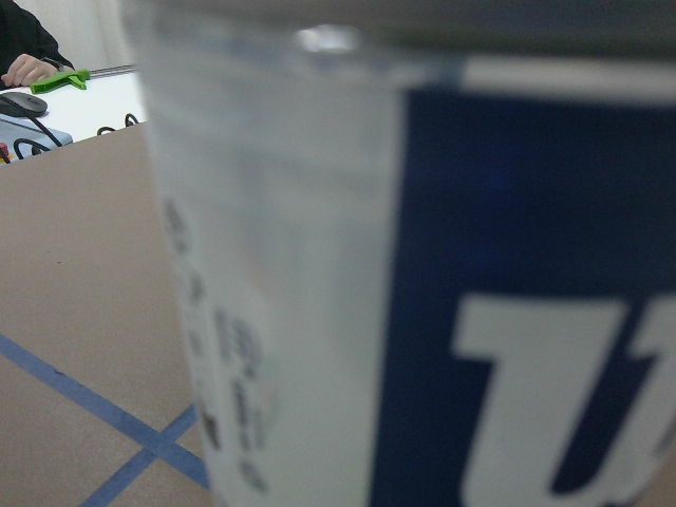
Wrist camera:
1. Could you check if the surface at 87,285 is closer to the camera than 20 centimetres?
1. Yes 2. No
2
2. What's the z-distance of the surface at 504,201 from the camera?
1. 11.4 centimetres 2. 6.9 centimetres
1
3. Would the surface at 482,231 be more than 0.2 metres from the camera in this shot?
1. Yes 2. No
2
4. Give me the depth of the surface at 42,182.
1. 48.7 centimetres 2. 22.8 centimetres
1
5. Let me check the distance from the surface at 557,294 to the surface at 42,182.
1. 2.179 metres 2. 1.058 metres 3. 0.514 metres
3
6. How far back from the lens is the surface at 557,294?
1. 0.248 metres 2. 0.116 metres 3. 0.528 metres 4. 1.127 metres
2
